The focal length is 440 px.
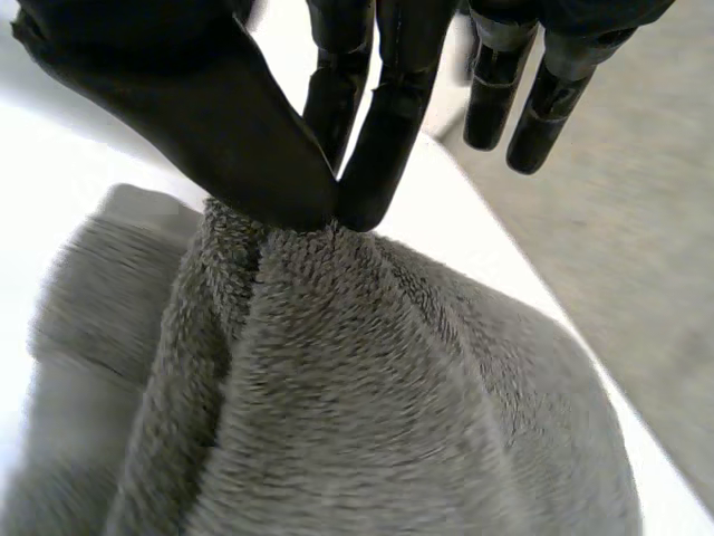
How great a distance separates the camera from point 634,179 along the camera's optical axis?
2.127ft

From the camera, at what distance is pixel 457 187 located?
782 mm

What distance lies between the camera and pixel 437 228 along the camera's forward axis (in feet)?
1.87

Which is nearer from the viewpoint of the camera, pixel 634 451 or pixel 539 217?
pixel 634 451

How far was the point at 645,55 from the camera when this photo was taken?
26.45 inches

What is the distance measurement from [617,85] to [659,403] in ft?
1.59

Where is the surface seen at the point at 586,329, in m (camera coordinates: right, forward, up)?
(0.350, 0.656, -0.098)

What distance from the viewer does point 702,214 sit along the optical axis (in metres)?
0.58

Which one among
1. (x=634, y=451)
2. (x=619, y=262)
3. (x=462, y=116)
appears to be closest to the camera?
(x=634, y=451)

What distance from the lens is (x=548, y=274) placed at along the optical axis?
71.8cm

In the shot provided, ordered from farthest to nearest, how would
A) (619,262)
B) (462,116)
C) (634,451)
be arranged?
(462,116)
(619,262)
(634,451)

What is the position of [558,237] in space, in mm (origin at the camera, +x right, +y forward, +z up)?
(337, 719, 44)

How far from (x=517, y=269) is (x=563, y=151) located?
0.24 metres

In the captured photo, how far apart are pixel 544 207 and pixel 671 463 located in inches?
16.06

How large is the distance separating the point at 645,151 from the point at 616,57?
0.591 feet

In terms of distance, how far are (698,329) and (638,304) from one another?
2.94 inches

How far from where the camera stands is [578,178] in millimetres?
713

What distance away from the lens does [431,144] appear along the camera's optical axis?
2.919 feet

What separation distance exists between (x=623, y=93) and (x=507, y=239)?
0.29 metres

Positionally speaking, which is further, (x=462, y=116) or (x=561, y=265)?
(x=462, y=116)

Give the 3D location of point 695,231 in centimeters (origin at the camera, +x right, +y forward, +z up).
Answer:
(45.5, 57.8, 4.3)

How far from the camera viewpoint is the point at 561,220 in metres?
0.72

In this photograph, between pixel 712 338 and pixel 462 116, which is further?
pixel 462 116
